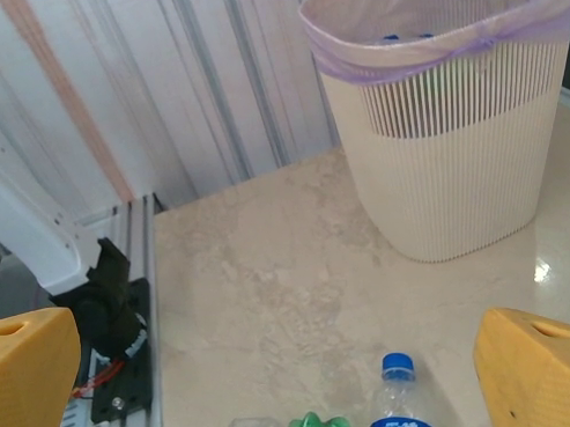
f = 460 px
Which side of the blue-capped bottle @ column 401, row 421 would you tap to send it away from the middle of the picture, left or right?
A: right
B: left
B
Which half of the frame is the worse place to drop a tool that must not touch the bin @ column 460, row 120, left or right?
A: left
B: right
B
